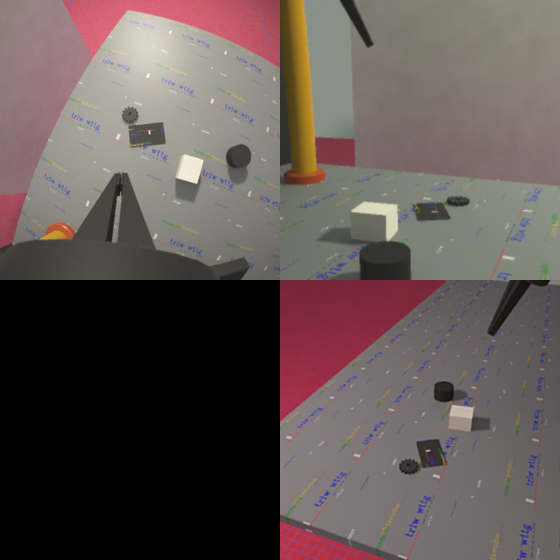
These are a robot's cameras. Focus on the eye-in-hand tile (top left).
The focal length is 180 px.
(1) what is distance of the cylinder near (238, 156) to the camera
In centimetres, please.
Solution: 36.3 cm
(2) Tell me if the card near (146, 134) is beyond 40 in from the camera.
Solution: No
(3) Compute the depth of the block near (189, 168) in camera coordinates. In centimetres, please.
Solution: 36.3 cm
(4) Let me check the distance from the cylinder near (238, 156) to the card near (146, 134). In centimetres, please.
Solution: 22.6 cm
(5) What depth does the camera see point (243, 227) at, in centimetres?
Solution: 36.1 cm
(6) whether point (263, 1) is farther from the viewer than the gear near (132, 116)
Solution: Yes
